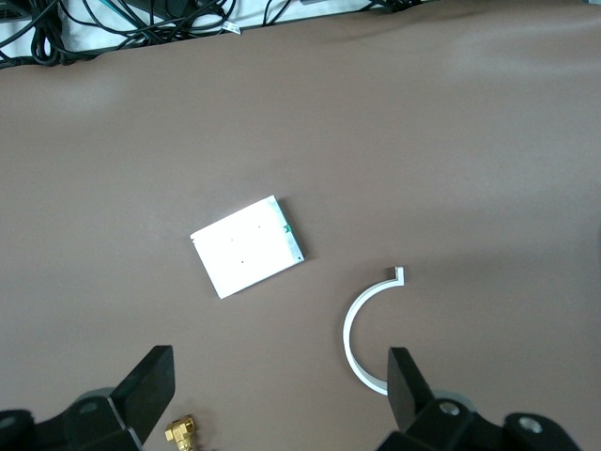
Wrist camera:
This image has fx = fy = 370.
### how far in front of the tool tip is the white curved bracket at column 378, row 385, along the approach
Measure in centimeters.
33.5 cm

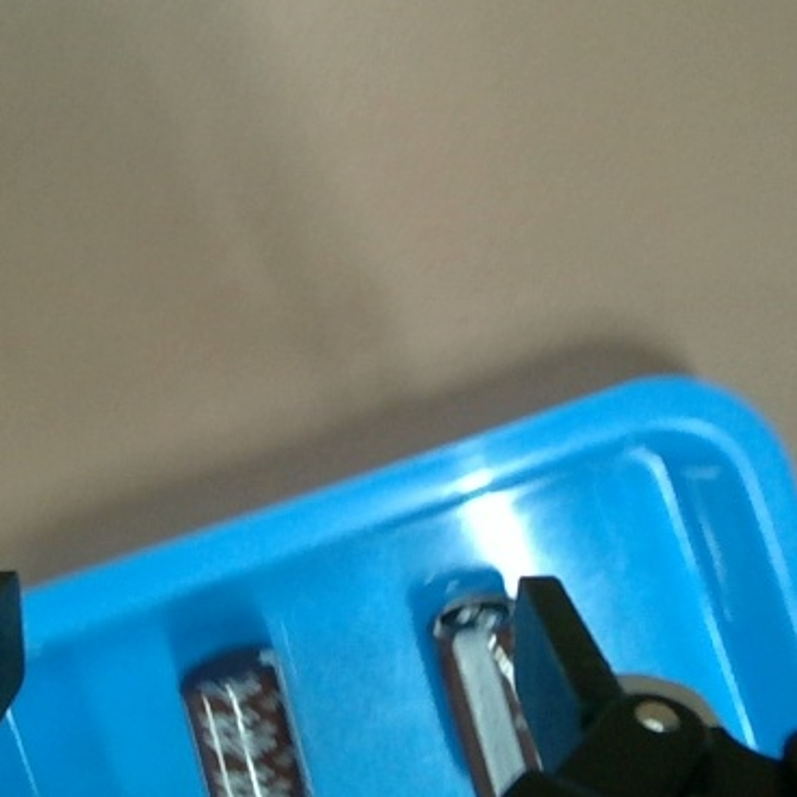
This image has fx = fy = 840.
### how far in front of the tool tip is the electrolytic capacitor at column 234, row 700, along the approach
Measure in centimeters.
7.0 cm

